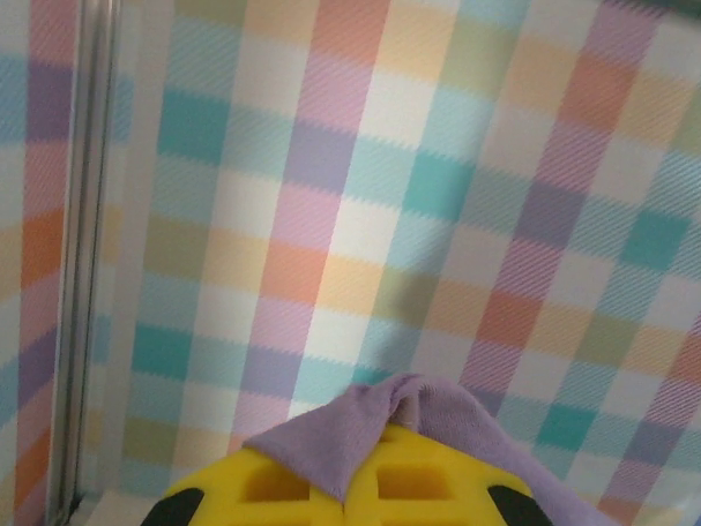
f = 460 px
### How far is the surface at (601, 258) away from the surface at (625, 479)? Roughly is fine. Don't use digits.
Forty-five centimetres.

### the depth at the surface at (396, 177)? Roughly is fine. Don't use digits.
Sixty-four centimetres.

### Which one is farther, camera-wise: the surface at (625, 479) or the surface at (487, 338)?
The surface at (625, 479).

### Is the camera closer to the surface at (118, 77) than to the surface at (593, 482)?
Yes.

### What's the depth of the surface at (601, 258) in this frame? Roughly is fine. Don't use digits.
Seventy centimetres.

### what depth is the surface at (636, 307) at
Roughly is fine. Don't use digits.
Seventy-three centimetres.

